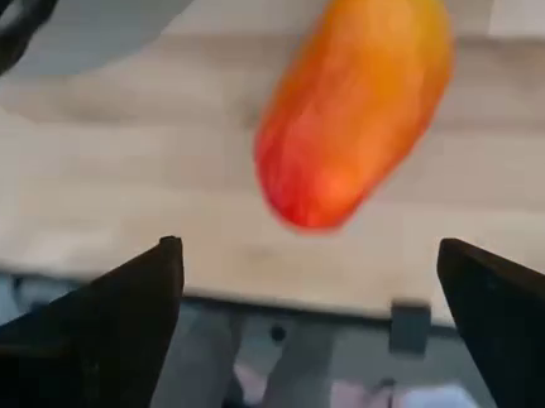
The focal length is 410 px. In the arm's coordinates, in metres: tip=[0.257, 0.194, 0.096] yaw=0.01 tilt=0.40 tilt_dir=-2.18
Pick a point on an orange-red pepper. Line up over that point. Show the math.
Orange-red pepper: pixel (352, 92)
Going straight down, the gripper lands at: (342, 153)
Gap right in the picture ≈ 0.001 m
Gap up in the picture ≈ 0.021 m
Picture right, in the arm's axes = (cos(yaw), sin(yaw)) = (cos(0.01), sin(0.01)) = (1.000, 0.010)
Picture up, in the arm's axes = (-sin(yaw), cos(yaw)) = (-0.010, 1.000)
Move = gap right × picture right + gap up × picture up = 0.001 × (1.000, 0.010) + 0.021 × (-0.010, 1.000) = (0.001, 0.021) m
Target = tip + move = (0.257, 0.194) + (0.001, 0.021) = (0.258, 0.215) m
Distance to move = √(0.001² + 0.021²) = 0.021 m
Already lined up (within 0.02 m)? 0.021 ≥ 0.02, so no
